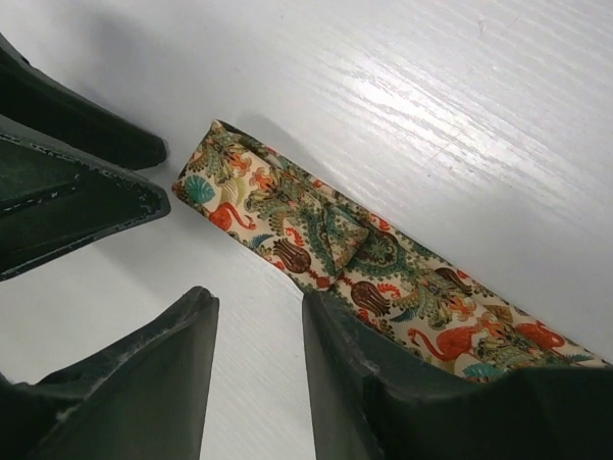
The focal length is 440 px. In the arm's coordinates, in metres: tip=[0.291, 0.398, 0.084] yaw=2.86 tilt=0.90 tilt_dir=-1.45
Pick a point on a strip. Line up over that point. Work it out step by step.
Strip: pixel (330, 244)
Where the gripper would land: (308, 278)
Error right in the image: about 0.009 m
Error up in the image: about 0.015 m
Image right, in the arm's axes = (cos(yaw), sin(yaw)) = (cos(2.86), sin(2.86)) = (-0.961, 0.278)
Image up, in the arm's axes = (-sin(yaw), cos(yaw)) = (-0.278, -0.961)
Move = error right * image right + error up * image up = 0.009 * (-0.961, 0.278) + 0.015 * (-0.278, -0.961) = (-0.013, -0.012) m
Target = tip + move = (0.291, 0.398) + (-0.013, -0.012) = (0.278, 0.386) m
Length of the move = sqrt((-0.013)^2 + (-0.012)^2) = 0.018 m
Lined up before the move (within 0.02 m)? 0.018 < 0.02, so yes
